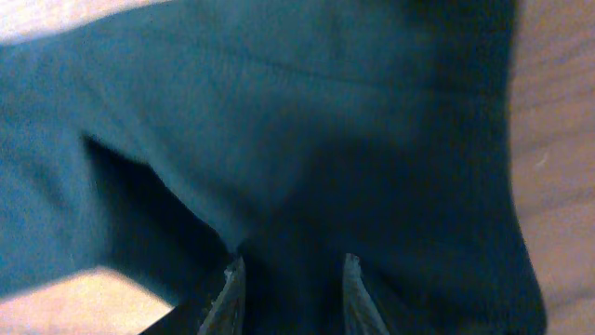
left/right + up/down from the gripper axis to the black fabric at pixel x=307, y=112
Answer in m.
right: 0.004 / up: 0.044
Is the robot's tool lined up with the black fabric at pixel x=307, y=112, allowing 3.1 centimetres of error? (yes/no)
No.
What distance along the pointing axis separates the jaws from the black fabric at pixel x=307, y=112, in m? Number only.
0.035
